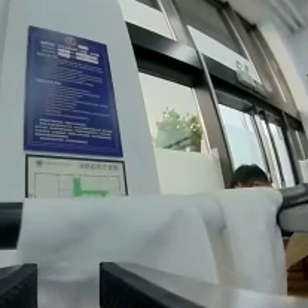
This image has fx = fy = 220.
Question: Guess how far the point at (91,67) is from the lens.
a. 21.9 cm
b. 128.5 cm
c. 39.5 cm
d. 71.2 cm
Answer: d

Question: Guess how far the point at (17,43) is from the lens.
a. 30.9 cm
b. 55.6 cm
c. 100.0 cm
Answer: b

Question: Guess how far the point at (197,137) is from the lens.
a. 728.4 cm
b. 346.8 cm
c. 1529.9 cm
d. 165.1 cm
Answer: d

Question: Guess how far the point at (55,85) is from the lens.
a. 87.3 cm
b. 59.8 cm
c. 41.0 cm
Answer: b

